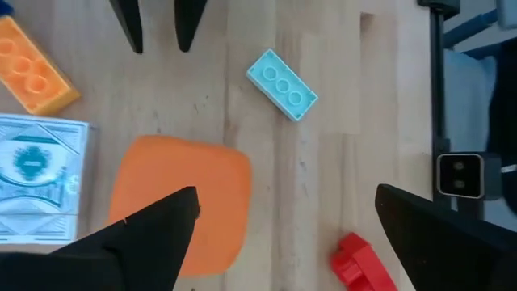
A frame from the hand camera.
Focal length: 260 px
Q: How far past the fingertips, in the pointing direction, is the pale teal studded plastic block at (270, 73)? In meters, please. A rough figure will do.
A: 0.15 meters
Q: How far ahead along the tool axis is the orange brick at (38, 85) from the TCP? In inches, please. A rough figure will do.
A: 4 inches
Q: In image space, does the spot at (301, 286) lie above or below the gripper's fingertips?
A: below
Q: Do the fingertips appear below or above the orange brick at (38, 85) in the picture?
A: below
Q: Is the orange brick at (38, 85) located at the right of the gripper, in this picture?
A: no
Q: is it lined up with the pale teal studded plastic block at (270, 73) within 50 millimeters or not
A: yes
